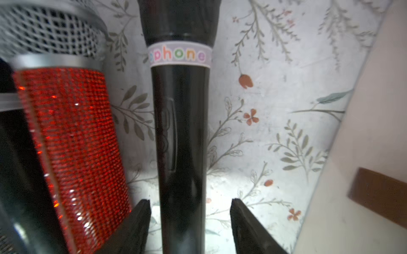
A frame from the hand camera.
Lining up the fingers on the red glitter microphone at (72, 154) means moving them 6.3 centimetres left and 4.2 centimetres up.
